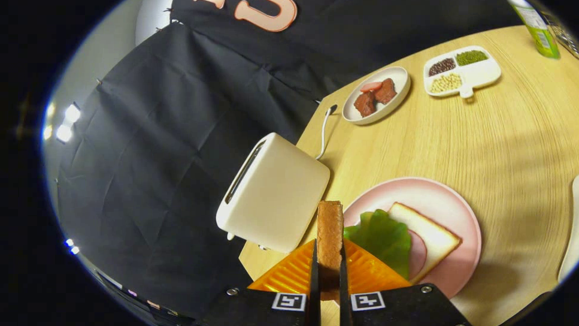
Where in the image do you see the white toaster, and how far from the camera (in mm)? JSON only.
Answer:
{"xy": [273, 199], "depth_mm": 330}

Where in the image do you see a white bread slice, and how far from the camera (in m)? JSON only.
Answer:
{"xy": [427, 235], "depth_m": 0.144}

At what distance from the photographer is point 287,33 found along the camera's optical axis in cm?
70.8

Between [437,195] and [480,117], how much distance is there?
15.1 cm

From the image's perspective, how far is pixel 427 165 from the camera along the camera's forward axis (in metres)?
0.22

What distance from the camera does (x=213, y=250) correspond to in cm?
88.5

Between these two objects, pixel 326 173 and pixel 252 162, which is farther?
pixel 326 173

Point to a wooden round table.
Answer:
[505,130]

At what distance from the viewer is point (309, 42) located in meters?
0.71

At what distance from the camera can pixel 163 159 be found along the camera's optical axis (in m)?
0.86

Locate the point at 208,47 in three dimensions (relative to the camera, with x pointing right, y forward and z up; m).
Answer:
(-0.553, 0.942, 0.801)

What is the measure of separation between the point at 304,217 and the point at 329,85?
87.2 cm

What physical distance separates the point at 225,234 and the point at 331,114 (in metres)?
0.81

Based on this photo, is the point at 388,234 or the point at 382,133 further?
the point at 382,133

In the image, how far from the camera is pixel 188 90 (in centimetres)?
93.1

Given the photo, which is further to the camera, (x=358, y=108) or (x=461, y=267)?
(x=358, y=108)

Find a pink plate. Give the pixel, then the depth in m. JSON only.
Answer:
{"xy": [450, 202], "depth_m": 0.142}

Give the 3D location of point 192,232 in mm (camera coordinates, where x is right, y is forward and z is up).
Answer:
(-520, 872, -397)

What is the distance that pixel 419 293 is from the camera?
0.171 feet

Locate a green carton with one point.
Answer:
(534, 22)

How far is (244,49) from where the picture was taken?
941mm

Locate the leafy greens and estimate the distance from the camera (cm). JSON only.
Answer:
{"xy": [383, 238], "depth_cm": 17.3}

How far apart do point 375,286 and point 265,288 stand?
55 millimetres
